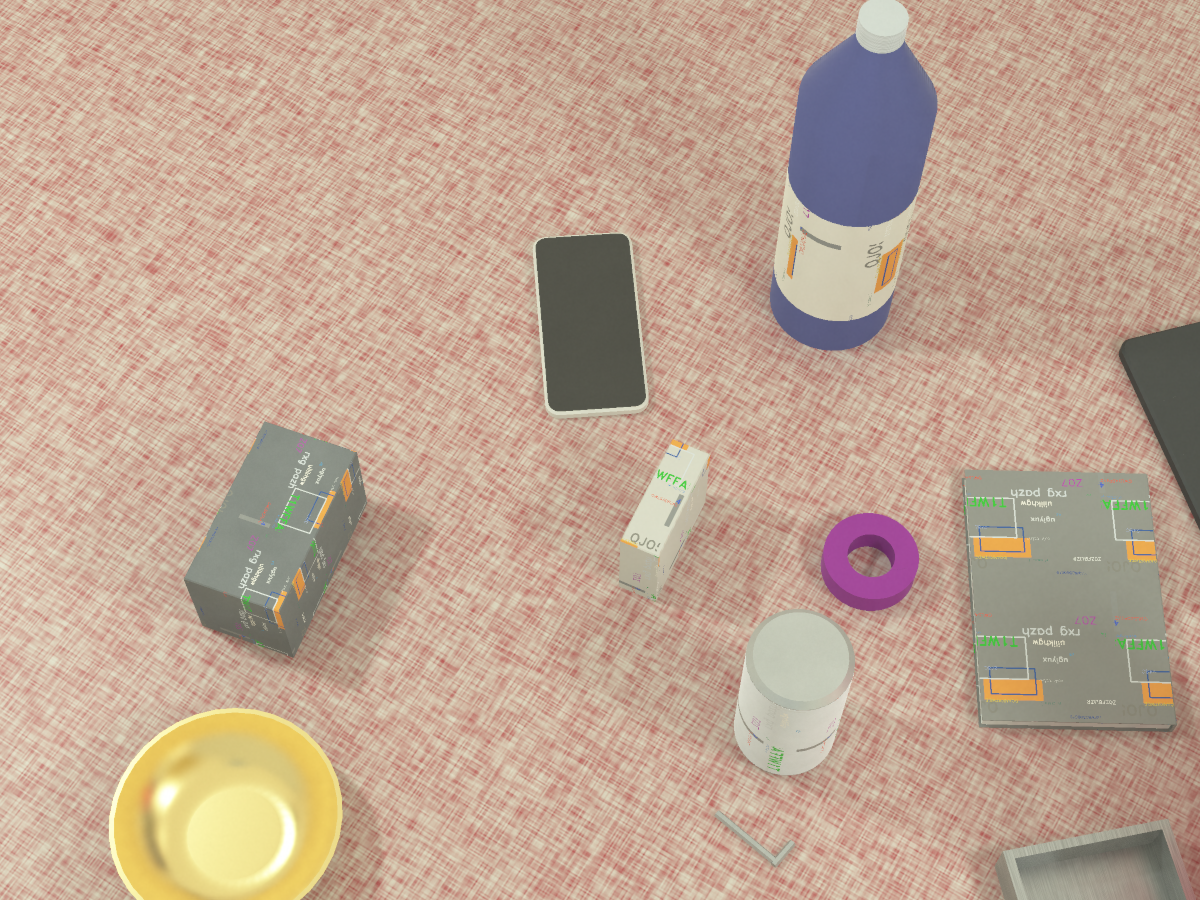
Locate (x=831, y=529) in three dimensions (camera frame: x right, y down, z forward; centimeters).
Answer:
(15.9, 5.5, 141.8)

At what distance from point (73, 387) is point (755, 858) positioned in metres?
0.585

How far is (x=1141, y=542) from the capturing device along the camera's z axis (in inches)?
55.11

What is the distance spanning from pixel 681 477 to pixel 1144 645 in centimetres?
32.6

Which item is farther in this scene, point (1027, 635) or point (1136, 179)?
point (1136, 179)

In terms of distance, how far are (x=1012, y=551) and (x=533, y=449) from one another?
33.7 cm

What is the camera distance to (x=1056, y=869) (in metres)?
1.301

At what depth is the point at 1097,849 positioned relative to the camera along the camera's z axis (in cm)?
129.7

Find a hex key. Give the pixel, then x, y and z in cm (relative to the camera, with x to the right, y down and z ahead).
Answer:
(754, 843), at (9.8, 24.9, 130.7)

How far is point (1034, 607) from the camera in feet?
4.515

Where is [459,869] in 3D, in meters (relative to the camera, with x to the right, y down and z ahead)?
(-0.089, 0.265, 1.302)

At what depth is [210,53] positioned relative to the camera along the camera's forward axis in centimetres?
161.5

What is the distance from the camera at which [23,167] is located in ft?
5.122

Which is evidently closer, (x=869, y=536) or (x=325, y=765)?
(x=325, y=765)

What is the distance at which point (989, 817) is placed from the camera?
1320mm

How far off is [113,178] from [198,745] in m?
0.473

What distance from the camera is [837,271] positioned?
55.06 inches

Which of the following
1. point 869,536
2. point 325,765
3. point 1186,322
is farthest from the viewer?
point 1186,322
